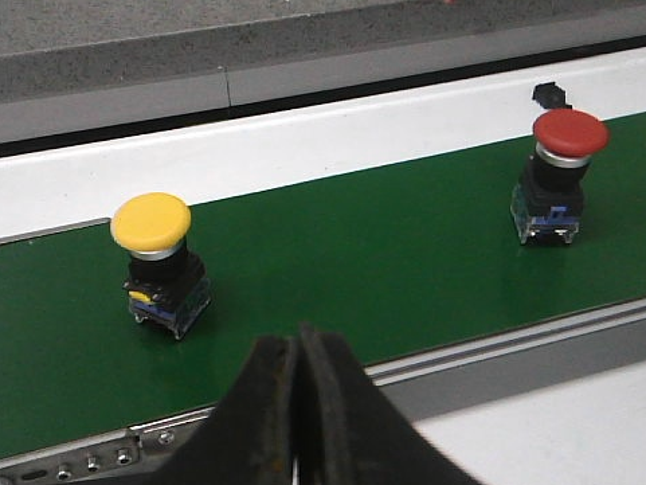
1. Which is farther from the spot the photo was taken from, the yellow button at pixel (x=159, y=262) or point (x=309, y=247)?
point (x=309, y=247)
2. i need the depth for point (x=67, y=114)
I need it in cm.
about 56.7 cm
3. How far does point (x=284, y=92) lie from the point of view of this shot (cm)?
about 61.3 cm
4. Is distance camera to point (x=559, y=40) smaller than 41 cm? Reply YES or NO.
NO
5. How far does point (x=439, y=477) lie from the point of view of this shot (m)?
about 0.074 m
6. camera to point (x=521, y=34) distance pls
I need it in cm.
about 64.0 cm
